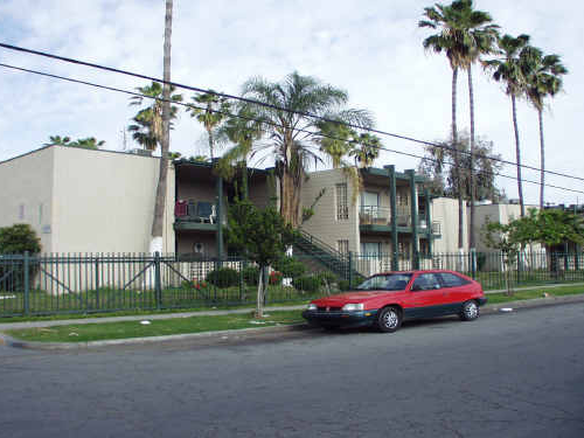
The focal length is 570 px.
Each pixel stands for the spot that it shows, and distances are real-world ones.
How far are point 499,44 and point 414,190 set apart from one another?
37.9 feet

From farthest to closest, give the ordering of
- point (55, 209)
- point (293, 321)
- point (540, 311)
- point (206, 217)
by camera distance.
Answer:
point (206, 217) > point (55, 209) > point (540, 311) > point (293, 321)

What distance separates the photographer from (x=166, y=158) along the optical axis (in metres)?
22.5

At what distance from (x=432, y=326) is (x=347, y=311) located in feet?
8.64

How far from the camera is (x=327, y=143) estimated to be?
2465 cm

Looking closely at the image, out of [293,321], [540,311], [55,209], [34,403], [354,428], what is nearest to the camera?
[354,428]

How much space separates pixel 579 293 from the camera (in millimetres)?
22713

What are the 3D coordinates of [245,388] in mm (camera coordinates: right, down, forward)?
(-575, 2109, 7040)

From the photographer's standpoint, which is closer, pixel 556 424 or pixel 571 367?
pixel 556 424

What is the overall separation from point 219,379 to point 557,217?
22.6 metres

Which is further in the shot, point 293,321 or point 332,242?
point 332,242

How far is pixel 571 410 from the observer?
5.86m

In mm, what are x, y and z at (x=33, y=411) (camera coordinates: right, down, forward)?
(-2743, 2043, 5979)

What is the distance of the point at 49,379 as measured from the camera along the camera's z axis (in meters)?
7.83

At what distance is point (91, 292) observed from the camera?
16.4 m

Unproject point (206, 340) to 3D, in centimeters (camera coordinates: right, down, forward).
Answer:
(-184, 261, 1213)

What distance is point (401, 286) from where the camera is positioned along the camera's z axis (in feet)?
43.8

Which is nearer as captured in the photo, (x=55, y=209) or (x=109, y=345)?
(x=109, y=345)

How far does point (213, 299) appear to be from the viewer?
17813mm

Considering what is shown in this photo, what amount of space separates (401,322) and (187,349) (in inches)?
198

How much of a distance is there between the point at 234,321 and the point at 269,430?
922cm

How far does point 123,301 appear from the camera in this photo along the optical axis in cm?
1684

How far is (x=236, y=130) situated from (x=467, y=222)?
82.6 ft
